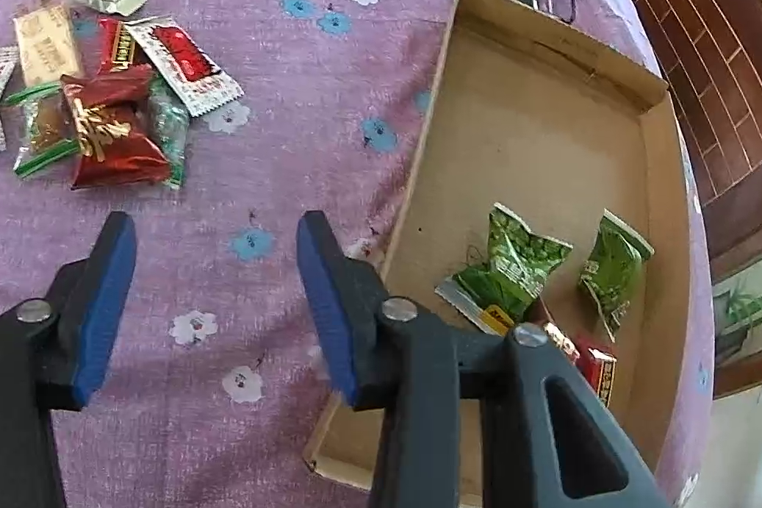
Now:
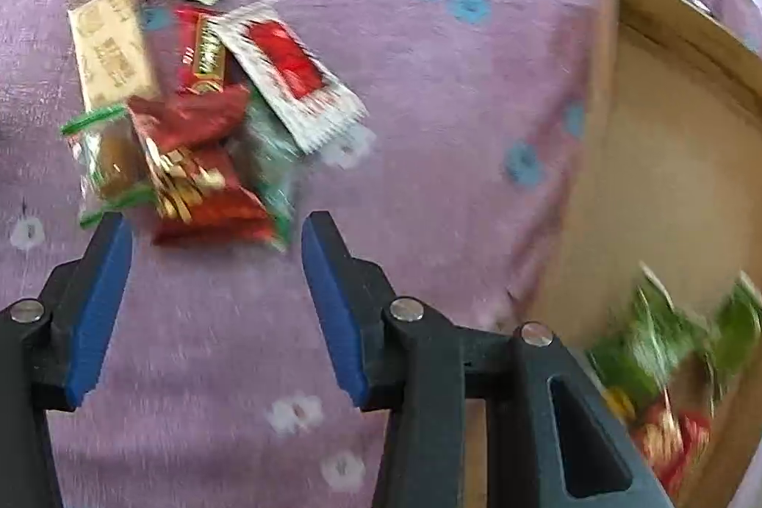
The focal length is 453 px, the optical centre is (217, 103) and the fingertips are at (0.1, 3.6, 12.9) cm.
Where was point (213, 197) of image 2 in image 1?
[122, 143]
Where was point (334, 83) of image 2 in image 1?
[220, 72]
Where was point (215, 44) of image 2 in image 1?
[128, 41]
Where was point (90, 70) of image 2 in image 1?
[30, 61]
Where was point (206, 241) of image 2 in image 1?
[114, 182]
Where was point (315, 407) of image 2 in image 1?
[211, 322]
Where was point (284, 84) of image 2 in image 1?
[180, 69]
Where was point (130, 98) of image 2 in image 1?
[61, 77]
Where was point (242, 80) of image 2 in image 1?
[148, 63]
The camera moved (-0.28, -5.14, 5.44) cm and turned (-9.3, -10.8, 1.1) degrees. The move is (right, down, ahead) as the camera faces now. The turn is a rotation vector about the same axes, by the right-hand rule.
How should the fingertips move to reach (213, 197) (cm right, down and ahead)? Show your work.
In image 1: (122, 143)
Lens distortion: small
Corrected for the turn = (122, 143) rotated by (9.3, 10.8, -1.1) degrees = (209, 70)
Parallax in y = 70 - 197 = -127 px
Pixels from centre = 70 - 103 = -33 px
Depth = (focal length * move down - pixels from centre * move ahead) / parallax = (453 * (-5.14) - (-33) * 5.44) / (-127) = (-2328.42 - (-179.52)) / (-127) = -2148.9 / (-127) = 16.9 cm
Right of the camera = (x - centre x) * depth / focal length = (213 - 217) * 16.9 / 453 = -0.1 cm
Down from the camera = (y - centre y) * depth / focal length = (197 - 103) * 16.9 / 453 = 3.5 cm
From the fingertips = (right, down, depth) - fingertips = (-0.1, 3.5, 16.9) - (0.1, 3.6, 12.9) = (-0.2, -0.1, 4.0) cm
Between the fingers? no
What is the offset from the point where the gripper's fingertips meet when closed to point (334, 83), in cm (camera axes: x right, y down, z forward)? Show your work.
In image 1: (220, 72)
Lens distortion: small
Corrected for the turn = (220, 72) rotated by (9.3, 10.8, -1.1) degrees = (307, -6)
Parallax in y = -6 - 83 = -89 px
Pixels from centre = -6 - 103 = -109 px
Depth = (focal length * move down - pixels from centre * move ahead) / parallax = (453 * (-5.14) - (-109) * 5.44) / (-89) = (-2328.42 - (-592.96)) / (-89) = -1735.46 / (-89) = 19.5 cm
Right of the camera = (x - centre x) * depth / focal length = (334 - 217) * 19.5 / 453 = 5.0 cm
Down from the camera = (y - centre y) * depth / focal length = (83 - 103) * 19.5 / 453 = -0.9 cm
From the fingertips = (right, down, depth) - fingertips = (5.0, -0.9, 19.5) - (0.1, 3.6, 12.9) = (4.9, -4.5, 6.6) cm
Between the fingers? no
